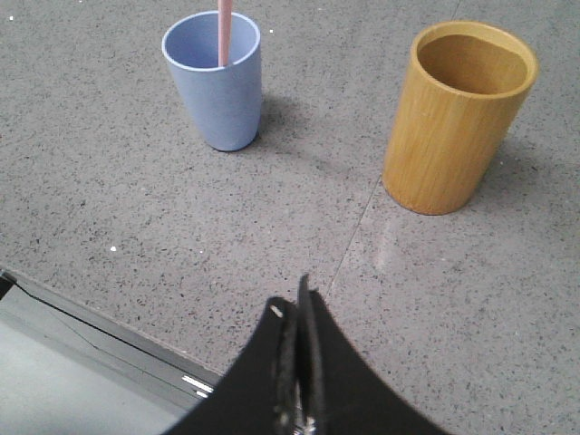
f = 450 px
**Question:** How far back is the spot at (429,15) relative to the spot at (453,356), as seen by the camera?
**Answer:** Around 23.3 cm.

